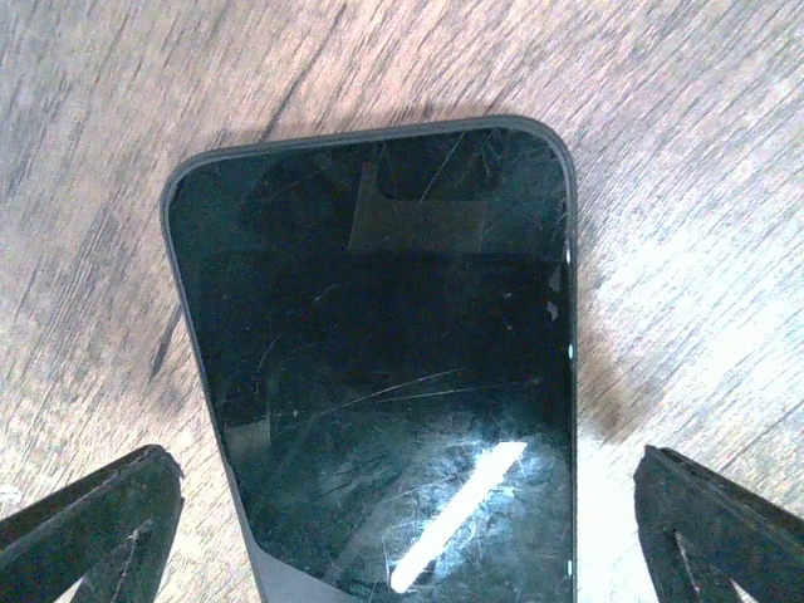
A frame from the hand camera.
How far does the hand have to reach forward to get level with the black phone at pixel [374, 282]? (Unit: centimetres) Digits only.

1.1

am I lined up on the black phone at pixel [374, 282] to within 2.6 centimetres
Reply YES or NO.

NO

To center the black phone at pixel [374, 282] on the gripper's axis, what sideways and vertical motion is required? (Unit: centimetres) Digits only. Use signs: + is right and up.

[-0.6, 3.7]

